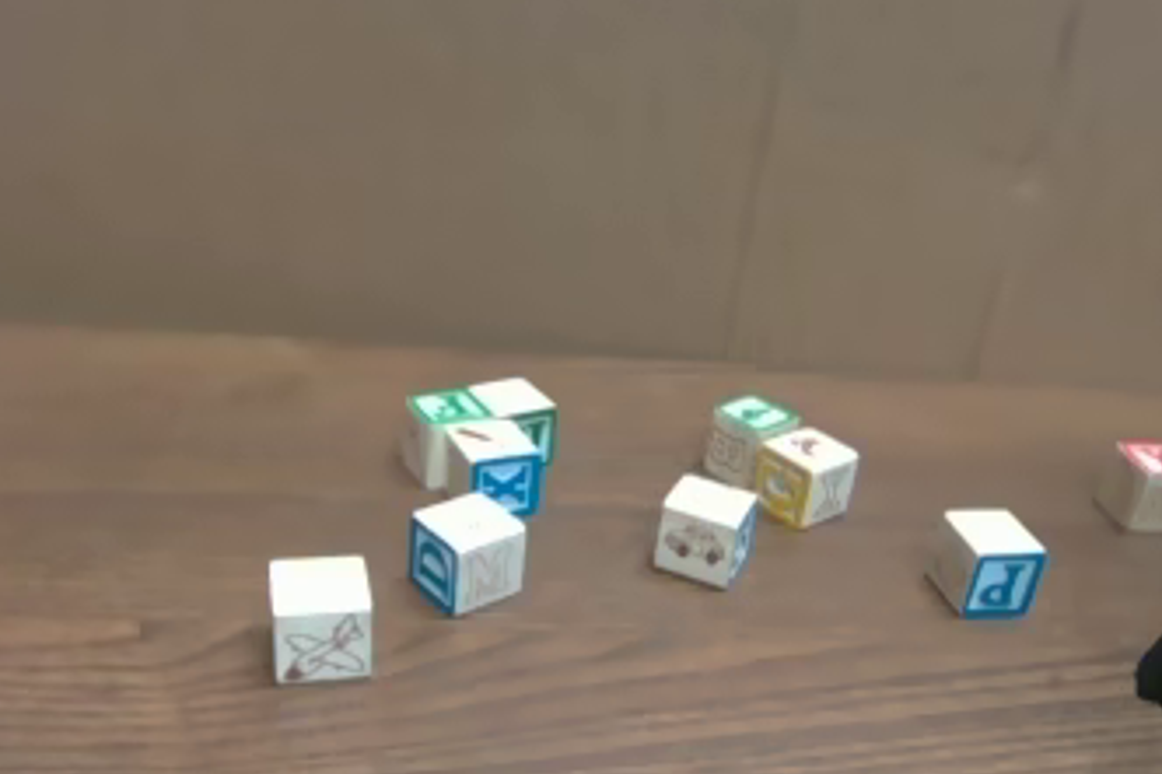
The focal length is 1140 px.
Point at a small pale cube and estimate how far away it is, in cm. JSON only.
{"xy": [708, 520], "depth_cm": 43.3}
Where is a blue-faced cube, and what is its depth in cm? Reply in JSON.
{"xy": [988, 558], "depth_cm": 43.2}
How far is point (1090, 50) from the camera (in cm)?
56.6
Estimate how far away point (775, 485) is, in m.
0.493
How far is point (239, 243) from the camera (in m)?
0.597
